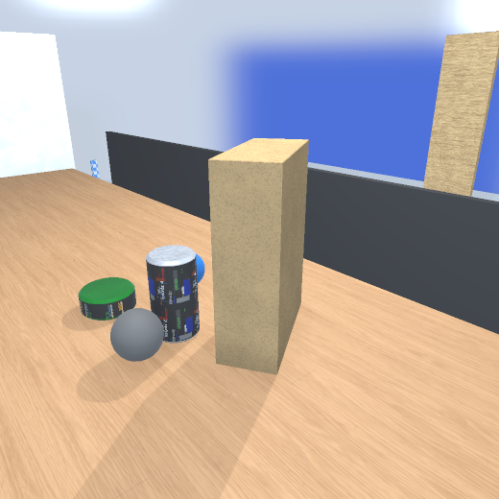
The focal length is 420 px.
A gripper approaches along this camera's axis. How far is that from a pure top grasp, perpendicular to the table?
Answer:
68°.
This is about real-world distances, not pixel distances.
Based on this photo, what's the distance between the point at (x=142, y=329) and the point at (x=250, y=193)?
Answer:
21.5cm.
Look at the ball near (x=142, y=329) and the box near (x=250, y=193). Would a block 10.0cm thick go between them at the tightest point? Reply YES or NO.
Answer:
NO.
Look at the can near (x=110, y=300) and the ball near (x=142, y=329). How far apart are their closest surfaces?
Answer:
7.4cm.
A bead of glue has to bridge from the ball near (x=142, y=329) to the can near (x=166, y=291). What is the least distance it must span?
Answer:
0.4cm.
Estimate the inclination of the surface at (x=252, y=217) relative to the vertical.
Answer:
0°.
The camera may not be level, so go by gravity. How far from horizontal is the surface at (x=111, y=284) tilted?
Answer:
0°.
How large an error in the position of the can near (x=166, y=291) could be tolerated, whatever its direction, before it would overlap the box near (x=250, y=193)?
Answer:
4.6cm.
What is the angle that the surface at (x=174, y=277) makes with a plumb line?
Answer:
0°.
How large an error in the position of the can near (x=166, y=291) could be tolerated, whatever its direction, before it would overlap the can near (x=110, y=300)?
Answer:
6.1cm.
